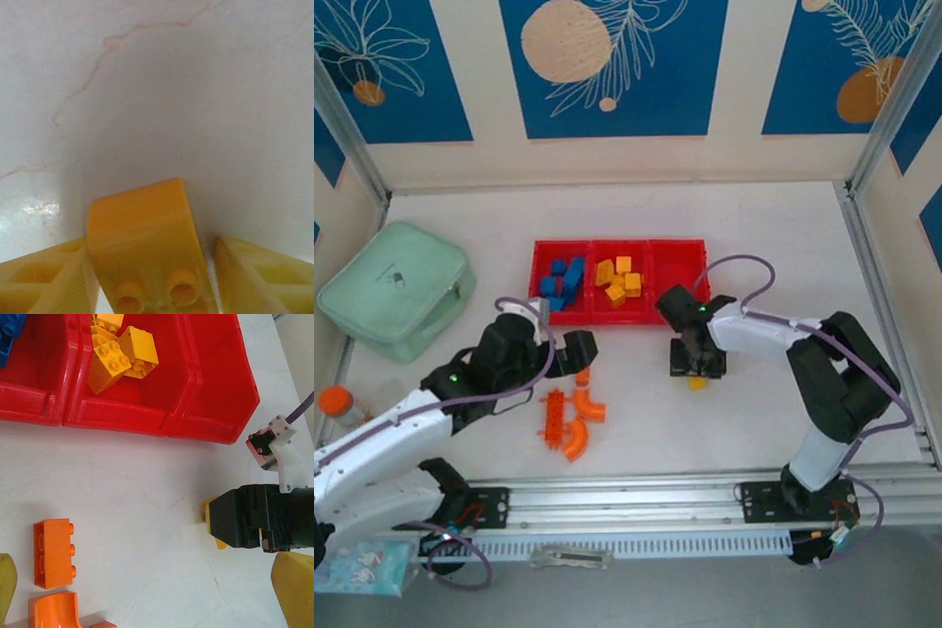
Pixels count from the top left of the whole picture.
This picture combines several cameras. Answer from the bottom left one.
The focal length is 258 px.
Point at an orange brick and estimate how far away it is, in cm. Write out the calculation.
Position in the image: (54, 553)
Endpoints: (53, 518), (55, 587)
Apparent size = √((55 − 53)² + (587 − 518)²) = 69 px
Actual size ≈ 4.8 cm
Distance = focal length × actual size / apparent size = 258 × 4.8 / 69 = 17.9 cm
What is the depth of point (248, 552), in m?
0.359
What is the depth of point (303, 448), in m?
0.560
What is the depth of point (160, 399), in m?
0.282
